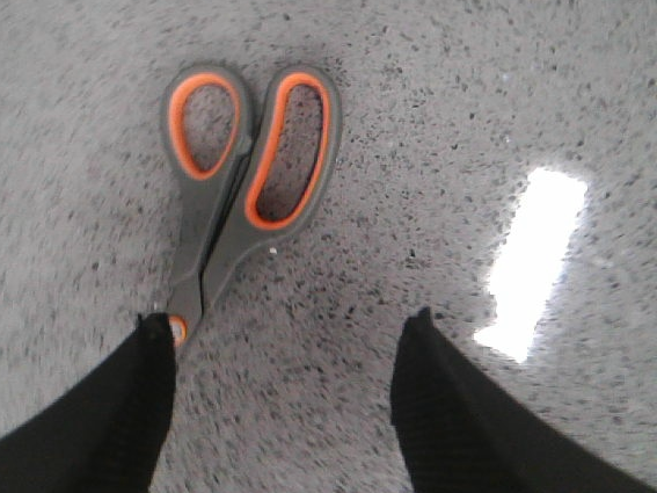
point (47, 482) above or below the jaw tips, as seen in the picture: below
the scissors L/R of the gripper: left
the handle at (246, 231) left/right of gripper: left
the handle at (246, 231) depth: 232 mm
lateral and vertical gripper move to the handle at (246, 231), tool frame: left by 15 mm and down by 24 mm
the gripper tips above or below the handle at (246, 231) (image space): below
